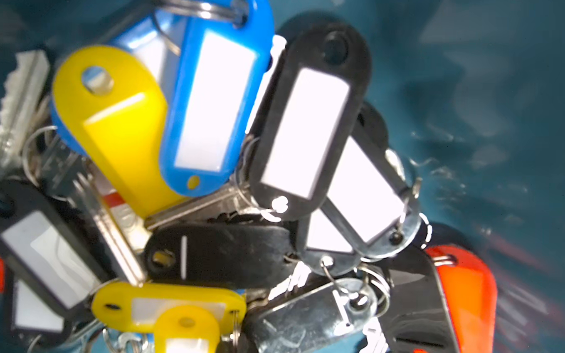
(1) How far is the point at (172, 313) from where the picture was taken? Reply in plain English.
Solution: 8.1 centimetres from the camera.
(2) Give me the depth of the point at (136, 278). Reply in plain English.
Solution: It's roughly 7.0 centimetres from the lens.
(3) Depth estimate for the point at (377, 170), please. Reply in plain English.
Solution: About 8.3 centimetres from the camera.
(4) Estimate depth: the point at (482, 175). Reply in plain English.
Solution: Roughly 7.1 centimetres.
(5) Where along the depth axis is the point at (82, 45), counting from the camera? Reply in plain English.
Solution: Its depth is about 6.7 centimetres.
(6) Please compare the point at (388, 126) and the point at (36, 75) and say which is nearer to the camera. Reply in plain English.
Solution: It looks like the point at (36, 75) is nearer.
